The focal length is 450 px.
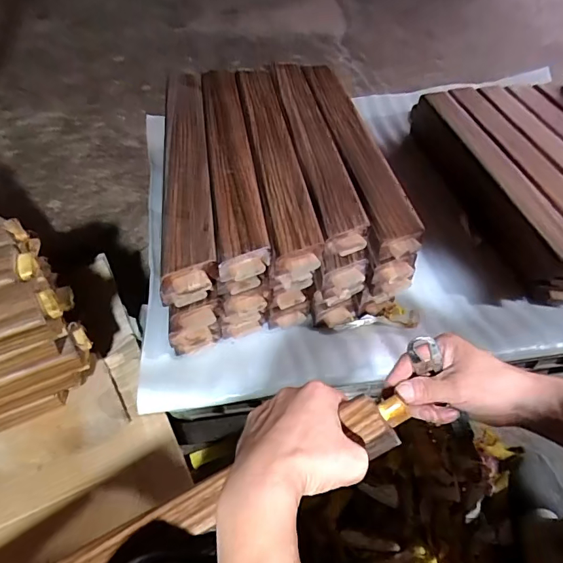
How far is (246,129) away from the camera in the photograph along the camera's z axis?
3.014 feet

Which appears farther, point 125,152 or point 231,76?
point 125,152

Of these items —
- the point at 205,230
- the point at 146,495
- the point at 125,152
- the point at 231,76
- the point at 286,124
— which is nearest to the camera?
the point at 146,495

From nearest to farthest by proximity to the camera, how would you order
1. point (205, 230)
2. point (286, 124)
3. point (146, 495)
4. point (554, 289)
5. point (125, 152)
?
1. point (146, 495)
2. point (205, 230)
3. point (554, 289)
4. point (286, 124)
5. point (125, 152)

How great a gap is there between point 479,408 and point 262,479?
220 millimetres

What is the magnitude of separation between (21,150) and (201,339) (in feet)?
4.42

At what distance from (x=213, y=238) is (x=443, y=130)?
0.74 meters

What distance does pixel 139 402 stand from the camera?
2.227 feet

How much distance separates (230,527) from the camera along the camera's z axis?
289mm

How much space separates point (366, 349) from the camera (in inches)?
29.73

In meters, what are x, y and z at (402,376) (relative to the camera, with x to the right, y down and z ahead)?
(0.117, 0.092, 0.434)

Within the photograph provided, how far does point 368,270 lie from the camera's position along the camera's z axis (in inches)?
28.59

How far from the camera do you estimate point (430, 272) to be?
0.88 metres

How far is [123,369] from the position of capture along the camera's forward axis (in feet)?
2.48

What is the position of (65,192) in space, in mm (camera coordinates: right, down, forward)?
(-677, -278, 1408)

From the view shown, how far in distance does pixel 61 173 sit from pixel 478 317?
4.409ft

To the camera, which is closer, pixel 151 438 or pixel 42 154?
pixel 151 438

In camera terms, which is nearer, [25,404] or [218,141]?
[25,404]

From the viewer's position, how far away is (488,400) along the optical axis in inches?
15.81

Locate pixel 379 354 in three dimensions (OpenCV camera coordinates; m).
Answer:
(0.162, 0.121, 0.745)

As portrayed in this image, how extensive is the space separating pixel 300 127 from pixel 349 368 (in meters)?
0.50

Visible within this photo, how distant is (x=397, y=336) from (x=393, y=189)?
27.4cm

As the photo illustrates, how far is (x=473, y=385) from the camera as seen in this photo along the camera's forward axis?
0.41 meters
